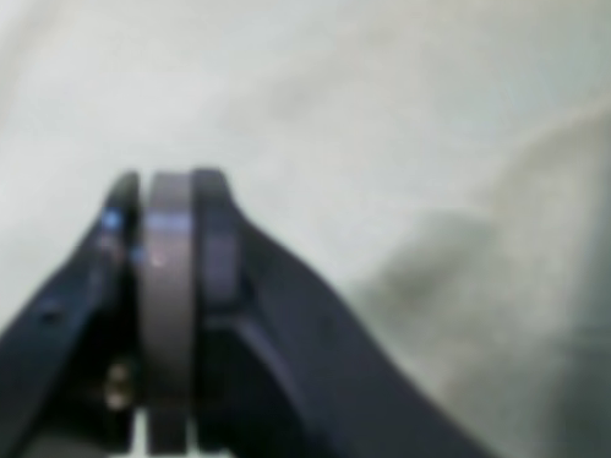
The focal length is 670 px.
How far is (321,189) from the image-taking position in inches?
7.90

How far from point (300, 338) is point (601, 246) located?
0.150 m

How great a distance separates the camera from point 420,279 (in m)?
0.196

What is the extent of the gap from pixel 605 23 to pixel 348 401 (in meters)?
0.192

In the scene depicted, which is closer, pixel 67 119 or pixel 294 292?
pixel 294 292

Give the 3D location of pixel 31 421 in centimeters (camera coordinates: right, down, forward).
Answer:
(-2.7, 1.9, 6.1)

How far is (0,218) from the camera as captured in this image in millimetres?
190

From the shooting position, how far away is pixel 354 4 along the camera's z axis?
218 mm

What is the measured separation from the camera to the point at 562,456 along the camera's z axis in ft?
0.614

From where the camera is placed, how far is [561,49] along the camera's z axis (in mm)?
219

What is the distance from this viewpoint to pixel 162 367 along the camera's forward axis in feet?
0.292

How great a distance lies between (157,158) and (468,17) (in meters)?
0.104

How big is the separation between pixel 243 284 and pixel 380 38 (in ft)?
0.482

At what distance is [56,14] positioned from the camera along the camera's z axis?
0.209 m

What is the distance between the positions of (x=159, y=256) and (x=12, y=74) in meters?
0.147

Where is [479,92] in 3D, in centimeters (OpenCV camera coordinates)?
(5.0, -4.0, 21.3)

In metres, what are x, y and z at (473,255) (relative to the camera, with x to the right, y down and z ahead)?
(0.045, 0.008, 0.199)

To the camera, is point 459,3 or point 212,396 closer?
point 212,396

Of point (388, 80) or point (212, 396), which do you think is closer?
point (212, 396)

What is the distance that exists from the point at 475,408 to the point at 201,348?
11.9 cm

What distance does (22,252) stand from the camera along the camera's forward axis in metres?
0.187
